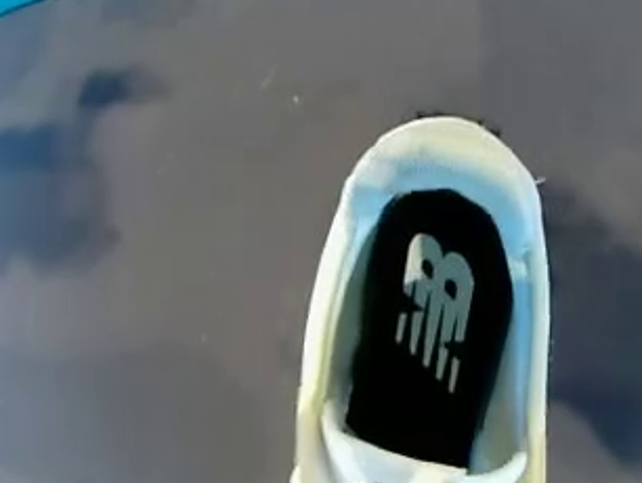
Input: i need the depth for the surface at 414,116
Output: 210 millimetres
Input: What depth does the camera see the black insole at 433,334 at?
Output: 165 millimetres
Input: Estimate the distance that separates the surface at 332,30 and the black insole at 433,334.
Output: 166 millimetres
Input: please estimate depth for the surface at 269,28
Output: 228 millimetres
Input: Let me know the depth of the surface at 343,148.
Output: 217 millimetres
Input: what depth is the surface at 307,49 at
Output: 223 millimetres
